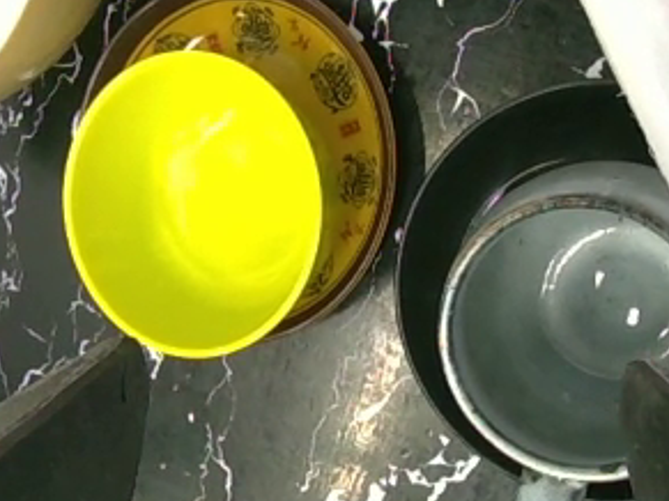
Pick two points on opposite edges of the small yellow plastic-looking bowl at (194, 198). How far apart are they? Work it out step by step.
Physical size ≈ 11.3 cm
Edge pixels: (193, 51), (193, 357)
Size in pixels = 357 − 51 = 306 px
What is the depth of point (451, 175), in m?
0.332
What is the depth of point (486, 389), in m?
0.267
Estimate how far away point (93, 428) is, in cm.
12.5
